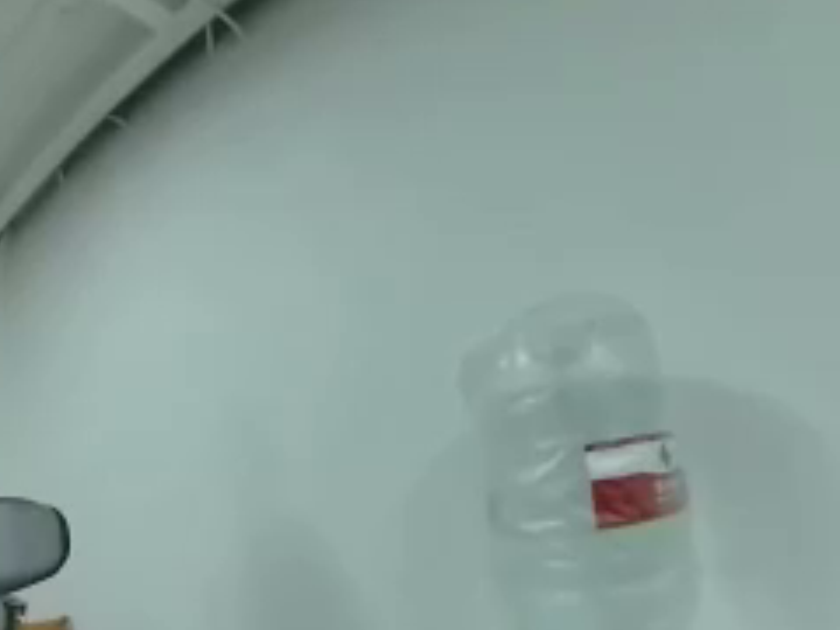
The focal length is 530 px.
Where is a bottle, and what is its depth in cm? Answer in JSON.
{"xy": [600, 491], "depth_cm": 57.4}
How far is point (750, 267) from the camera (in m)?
0.76
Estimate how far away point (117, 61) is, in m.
1.62
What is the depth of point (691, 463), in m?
0.78
